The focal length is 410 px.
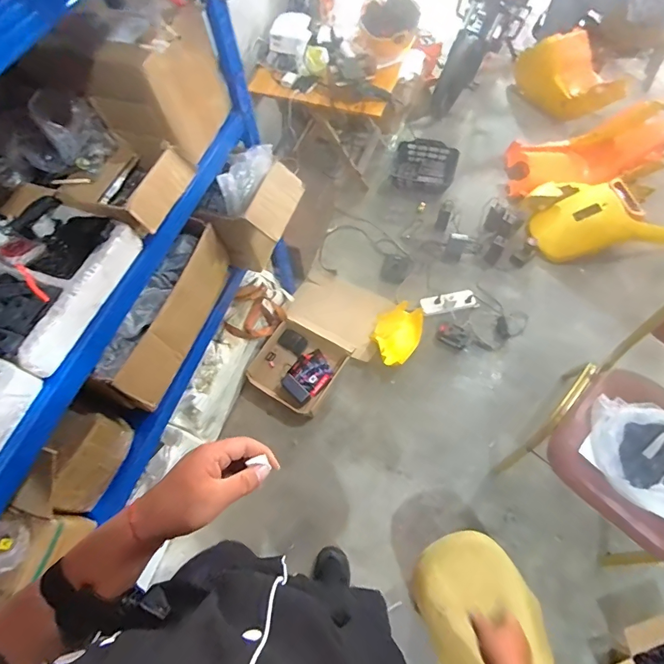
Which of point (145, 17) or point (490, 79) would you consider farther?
point (490, 79)

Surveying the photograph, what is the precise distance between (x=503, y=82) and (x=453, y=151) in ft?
2.128

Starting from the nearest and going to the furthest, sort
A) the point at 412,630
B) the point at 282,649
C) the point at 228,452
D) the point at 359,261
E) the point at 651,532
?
1. the point at 282,649
2. the point at 228,452
3. the point at 651,532
4. the point at 412,630
5. the point at 359,261

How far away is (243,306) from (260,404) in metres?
0.371

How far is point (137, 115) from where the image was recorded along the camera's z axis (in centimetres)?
79.8

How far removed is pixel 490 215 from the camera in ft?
5.946

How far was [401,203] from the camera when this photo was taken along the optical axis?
1896 mm

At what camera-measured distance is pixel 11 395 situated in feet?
2.060

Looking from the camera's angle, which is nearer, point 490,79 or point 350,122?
point 350,122

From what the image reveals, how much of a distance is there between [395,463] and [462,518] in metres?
0.274

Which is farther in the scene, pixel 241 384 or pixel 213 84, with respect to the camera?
pixel 241 384

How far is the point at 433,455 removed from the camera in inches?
56.97

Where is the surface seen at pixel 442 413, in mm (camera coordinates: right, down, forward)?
(404, 298, 1487)

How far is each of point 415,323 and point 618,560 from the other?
957mm

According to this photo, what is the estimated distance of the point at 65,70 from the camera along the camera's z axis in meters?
0.758

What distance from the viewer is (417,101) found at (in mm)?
2139

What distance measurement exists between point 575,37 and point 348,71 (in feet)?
3.964

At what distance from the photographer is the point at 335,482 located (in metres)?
1.430

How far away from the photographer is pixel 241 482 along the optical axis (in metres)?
0.413

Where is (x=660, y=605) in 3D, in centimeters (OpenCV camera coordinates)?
(101.3, 84.5, 125.4)

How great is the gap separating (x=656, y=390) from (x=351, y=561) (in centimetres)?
100.8

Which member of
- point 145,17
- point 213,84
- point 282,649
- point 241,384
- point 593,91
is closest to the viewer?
point 282,649

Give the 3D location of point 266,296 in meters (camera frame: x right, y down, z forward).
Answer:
(-0.233, -0.128, 1.450)
